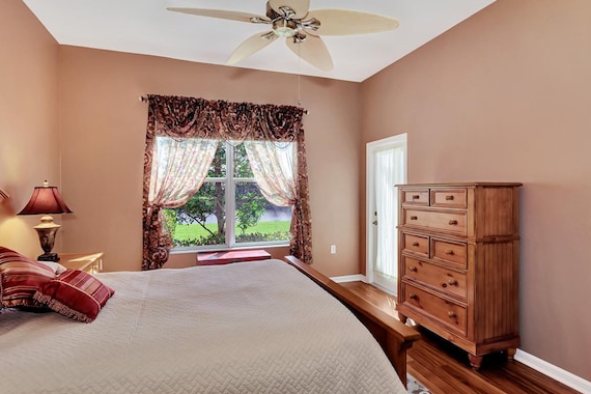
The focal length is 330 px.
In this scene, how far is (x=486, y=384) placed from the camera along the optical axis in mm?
2295

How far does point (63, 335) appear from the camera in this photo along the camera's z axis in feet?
4.56

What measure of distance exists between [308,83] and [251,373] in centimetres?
395

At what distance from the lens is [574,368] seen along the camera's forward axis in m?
2.22

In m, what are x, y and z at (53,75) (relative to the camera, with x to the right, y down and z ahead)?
(-2.51, -1.27, 3.43)

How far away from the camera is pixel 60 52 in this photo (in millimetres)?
3566

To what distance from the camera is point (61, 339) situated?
4.43 ft

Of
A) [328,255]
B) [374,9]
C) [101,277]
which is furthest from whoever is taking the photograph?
[328,255]

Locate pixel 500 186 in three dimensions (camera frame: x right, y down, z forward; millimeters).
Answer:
(1539, -84, 2448)

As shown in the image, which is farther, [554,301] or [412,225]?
[412,225]

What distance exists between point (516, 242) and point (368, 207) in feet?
7.17

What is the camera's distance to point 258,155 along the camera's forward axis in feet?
14.0

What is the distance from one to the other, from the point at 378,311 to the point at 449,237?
1251 millimetres

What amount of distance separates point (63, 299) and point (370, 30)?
233 cm

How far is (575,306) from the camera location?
221cm

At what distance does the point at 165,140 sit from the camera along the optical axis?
155 inches

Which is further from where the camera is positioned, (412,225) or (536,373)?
(412,225)

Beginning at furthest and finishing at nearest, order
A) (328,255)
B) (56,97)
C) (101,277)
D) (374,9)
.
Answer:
1. (328,255)
2. (56,97)
3. (374,9)
4. (101,277)

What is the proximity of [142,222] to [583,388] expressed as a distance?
4153mm

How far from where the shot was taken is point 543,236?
2.40 m

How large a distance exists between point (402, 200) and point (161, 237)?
2746mm

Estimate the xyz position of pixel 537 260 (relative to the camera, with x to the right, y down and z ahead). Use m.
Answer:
(1.80, 0.47, 2.44)

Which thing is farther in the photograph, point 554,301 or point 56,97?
point 56,97
